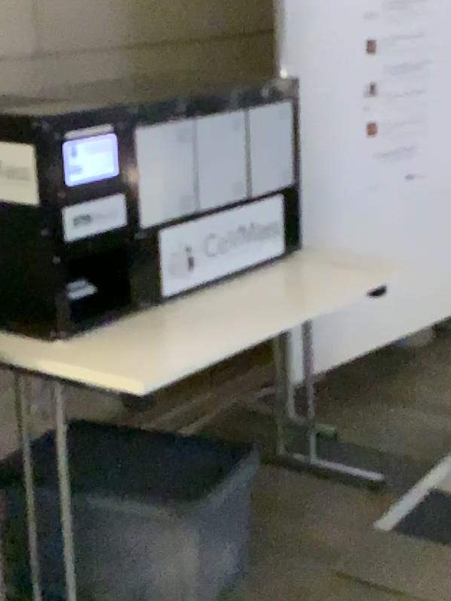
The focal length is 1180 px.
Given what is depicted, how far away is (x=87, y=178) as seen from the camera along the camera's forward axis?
272 centimetres

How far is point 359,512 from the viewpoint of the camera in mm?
3404

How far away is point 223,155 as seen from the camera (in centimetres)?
315

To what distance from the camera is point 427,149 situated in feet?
14.4

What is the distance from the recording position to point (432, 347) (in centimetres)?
472

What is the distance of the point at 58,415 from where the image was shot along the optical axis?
3.20 meters

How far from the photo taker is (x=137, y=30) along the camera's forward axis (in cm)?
409

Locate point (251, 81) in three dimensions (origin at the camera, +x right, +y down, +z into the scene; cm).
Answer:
(10, -84, 454)

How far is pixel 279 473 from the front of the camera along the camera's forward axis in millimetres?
3683

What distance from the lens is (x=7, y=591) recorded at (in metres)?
3.04

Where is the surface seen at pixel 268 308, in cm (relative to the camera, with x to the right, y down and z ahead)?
(11, 2, 299)
